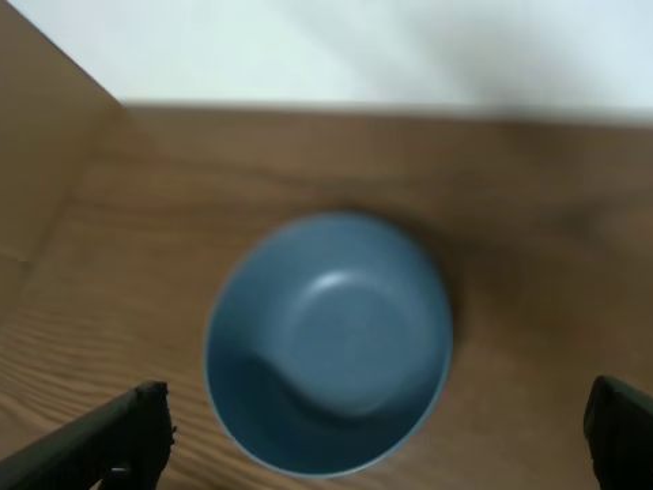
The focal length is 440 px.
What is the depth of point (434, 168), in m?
0.382
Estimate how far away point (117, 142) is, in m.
0.503
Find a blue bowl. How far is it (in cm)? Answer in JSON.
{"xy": [328, 339], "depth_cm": 34.5}
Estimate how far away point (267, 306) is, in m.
0.342
